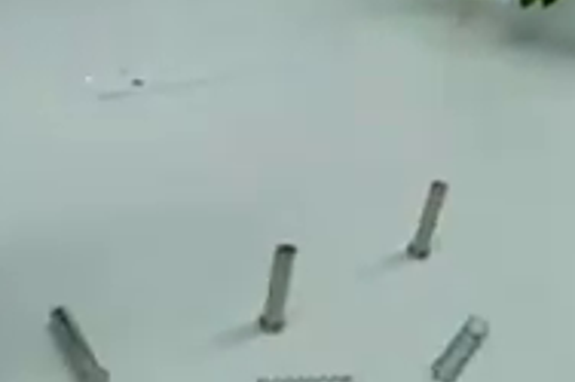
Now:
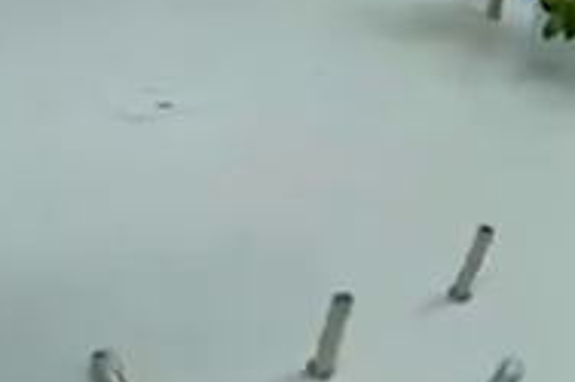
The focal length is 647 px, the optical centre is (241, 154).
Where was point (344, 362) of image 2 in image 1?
[293, 313]
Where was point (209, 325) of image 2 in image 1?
[166, 285]
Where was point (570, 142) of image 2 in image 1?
[545, 106]
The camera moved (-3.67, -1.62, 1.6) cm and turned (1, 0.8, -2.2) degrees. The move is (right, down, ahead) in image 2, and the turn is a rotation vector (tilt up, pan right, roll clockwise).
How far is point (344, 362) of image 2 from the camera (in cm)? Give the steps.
In image 1: (293, 313)
Lens distortion: too large to triangulate
Depth ≈ 36.5 cm
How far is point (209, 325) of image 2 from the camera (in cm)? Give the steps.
In image 1: (166, 285)
Lens distortion: small
With the camera's turn undone = (166, 285) rotated by (-1, -0.8, 2.2) degrees = (151, 294)
Disparity in x = 151 - 209 = -58 px
Pixels from centre = 151 - 241 = -90 px
Depth = (focal length · move right - pixels from centre · move ahead) / disparity = (647 · (-3.67) - (-90) · 1.6) / (-58) = (-2374.49 - (-144)) / (-58) = -2230.49 / (-58) = 38.5 cm
